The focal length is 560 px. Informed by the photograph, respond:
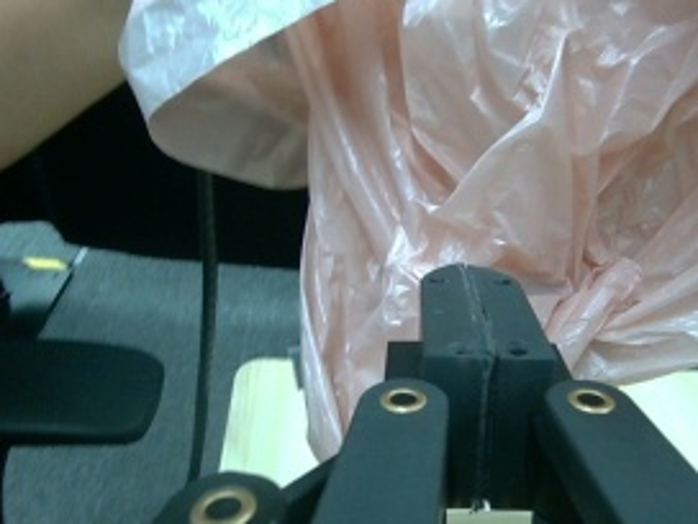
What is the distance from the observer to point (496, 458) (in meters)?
0.085

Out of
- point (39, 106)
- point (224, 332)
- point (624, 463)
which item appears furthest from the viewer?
point (224, 332)

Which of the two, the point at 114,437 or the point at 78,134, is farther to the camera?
the point at 78,134

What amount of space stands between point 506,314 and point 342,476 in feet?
0.186

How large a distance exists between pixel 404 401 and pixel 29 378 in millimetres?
454

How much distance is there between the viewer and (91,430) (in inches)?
16.76

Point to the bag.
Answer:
(594, 132)

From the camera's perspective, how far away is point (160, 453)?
45.27 inches

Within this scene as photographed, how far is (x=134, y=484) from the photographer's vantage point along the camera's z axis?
3.591 ft

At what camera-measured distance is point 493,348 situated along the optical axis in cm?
8.8

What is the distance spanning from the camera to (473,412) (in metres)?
0.085

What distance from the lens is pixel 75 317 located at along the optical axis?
1.418m

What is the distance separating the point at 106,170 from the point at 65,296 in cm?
41.1

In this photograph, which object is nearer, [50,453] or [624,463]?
[624,463]

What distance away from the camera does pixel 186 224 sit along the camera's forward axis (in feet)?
4.295

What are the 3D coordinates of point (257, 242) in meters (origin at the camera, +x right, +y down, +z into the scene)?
(-0.210, -0.045, 1.362)

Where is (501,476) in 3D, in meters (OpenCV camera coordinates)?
(0.024, 0.034, 0.085)

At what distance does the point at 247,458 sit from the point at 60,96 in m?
0.310
